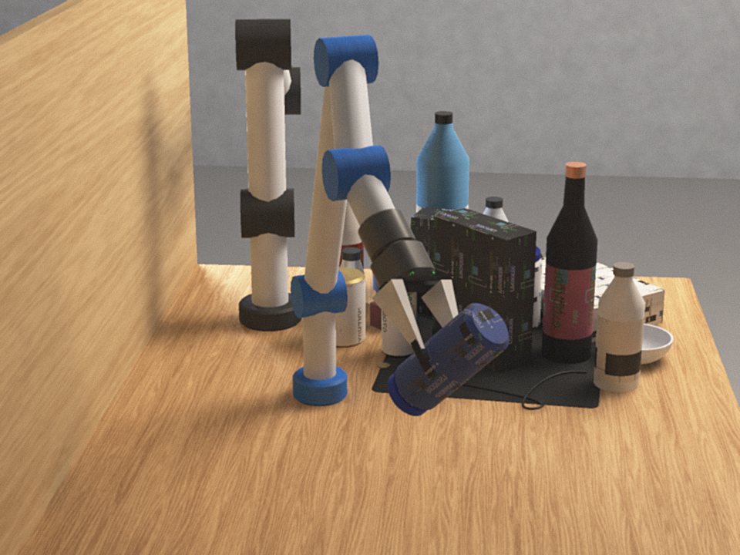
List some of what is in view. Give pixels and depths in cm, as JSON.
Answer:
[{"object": "jar", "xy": [449, 360], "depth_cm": 150.2}]

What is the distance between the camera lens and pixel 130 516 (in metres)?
1.688

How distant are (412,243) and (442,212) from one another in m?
0.722

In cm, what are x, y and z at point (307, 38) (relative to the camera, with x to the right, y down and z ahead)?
(-25.1, -95.8, 561.5)

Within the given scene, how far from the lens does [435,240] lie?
213.5 centimetres

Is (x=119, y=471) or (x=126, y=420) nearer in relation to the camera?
(x=119, y=471)

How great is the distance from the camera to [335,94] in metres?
1.689

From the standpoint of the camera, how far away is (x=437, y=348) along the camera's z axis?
151.1cm

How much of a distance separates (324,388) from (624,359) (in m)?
0.431

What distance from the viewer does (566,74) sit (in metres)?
5.562

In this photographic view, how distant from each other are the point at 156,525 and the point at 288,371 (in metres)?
0.473

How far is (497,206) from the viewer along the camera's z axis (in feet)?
7.892

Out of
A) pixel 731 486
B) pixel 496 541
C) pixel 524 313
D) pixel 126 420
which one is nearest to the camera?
pixel 496 541

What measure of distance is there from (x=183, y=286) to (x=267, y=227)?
310 mm

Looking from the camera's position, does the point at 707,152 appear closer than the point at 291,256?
No

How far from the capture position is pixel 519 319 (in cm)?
208.0

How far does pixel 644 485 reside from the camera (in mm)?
1761

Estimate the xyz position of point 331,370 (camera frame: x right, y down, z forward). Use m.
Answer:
(-0.054, 0.131, 1.985)
